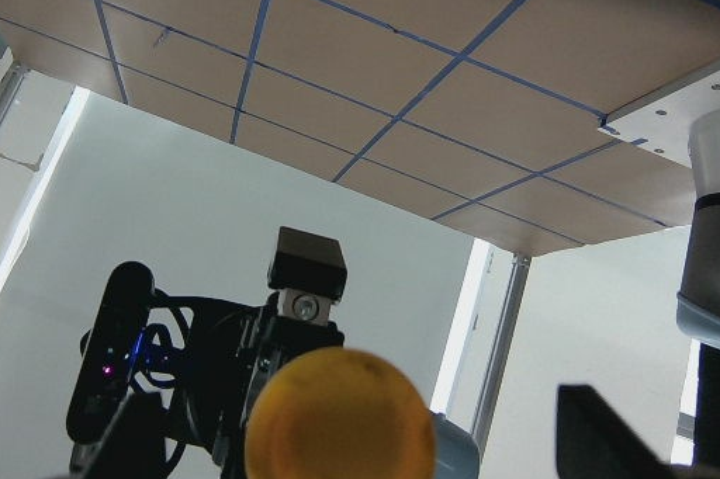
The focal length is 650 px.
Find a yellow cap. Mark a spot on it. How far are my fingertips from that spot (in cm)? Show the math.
Where the fingertips would meet: at (356, 403), depth ≈ 16.0 cm
Yellow cap: at (341, 429), depth ≈ 13.1 cm
Forward = object depth − fingertip depth = 13.1 − 16.0 = -2.9 cm
Right of the fingertips ≈ -0.5 cm
Down from the fingertips ≈ -0.5 cm
Distance = √(forward² + right² + down²) = √((-2.9)² + (-0.5)² + (-0.5)²) = 3.0 cm
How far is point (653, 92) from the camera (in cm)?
70.6
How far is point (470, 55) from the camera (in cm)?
76.2
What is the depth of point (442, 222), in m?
1.474
